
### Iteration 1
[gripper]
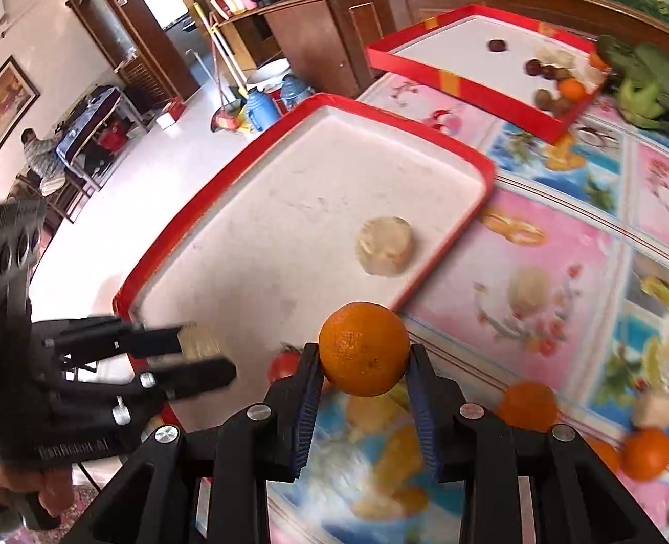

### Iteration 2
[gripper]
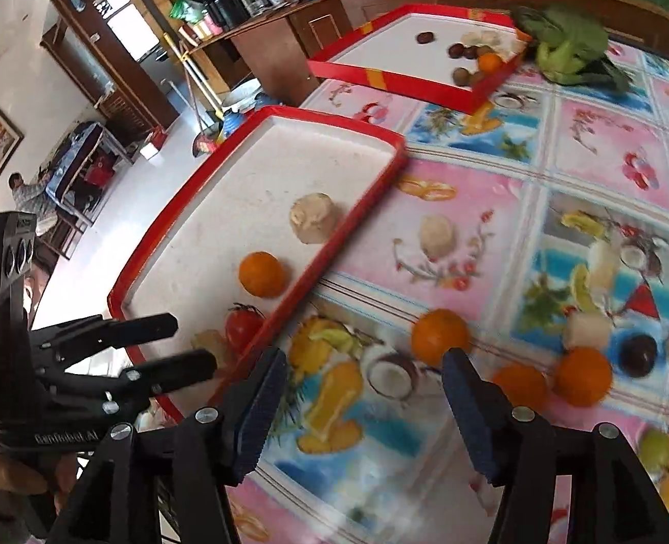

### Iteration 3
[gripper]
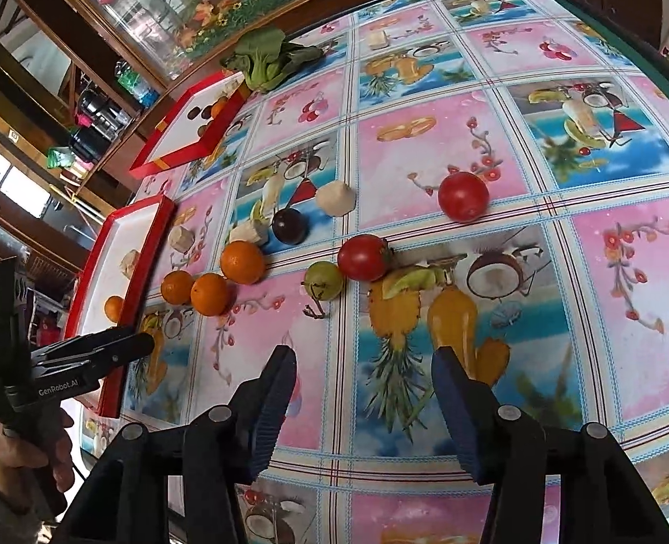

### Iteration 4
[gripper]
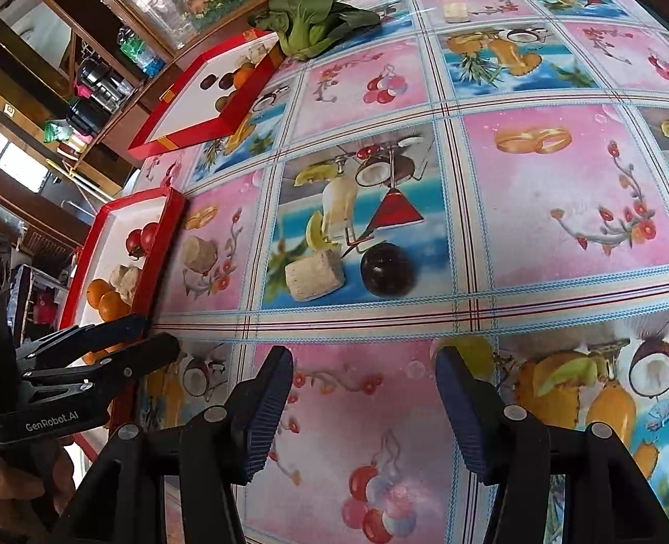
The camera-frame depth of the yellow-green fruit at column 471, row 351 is 0.138 m.
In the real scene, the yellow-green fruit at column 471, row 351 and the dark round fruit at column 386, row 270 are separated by 0.058 m, point to point.
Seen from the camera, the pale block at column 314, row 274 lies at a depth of 0.170 m.
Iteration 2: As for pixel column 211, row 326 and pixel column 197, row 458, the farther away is pixel column 211, row 326.
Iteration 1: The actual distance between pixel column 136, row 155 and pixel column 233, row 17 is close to 1.982 m.
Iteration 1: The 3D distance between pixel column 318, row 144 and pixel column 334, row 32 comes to 1.214 m.
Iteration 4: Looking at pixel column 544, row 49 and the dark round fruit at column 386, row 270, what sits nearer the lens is the dark round fruit at column 386, row 270.
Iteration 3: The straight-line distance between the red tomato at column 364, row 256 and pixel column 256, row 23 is 1.302 m.
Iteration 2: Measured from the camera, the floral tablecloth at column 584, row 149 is 0.203 m away.
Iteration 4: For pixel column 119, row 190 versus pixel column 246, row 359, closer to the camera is pixel column 246, row 359.
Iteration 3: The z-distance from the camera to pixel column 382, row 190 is 0.233 m.
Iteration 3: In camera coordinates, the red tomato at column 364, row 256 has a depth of 0.184 m.
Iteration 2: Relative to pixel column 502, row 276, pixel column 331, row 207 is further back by 0.049 m.
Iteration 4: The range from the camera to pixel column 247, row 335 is 0.205 m.
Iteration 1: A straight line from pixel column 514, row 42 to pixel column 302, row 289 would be 0.450 m long.
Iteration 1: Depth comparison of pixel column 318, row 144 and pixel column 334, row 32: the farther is pixel column 334, row 32.
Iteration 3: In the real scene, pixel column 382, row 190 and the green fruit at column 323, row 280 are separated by 0.090 m, point to point.
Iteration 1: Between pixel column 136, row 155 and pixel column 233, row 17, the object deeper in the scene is pixel column 136, row 155.
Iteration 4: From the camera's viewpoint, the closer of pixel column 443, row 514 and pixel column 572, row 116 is pixel column 443, row 514.
